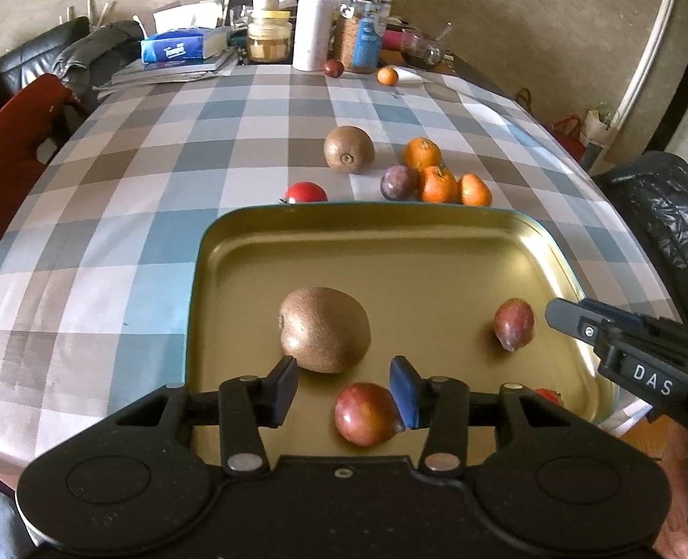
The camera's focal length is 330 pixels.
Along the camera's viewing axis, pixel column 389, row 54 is 0.622 meters out.
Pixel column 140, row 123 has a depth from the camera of 0.371 meters.
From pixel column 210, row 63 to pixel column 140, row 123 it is 0.221 meters.
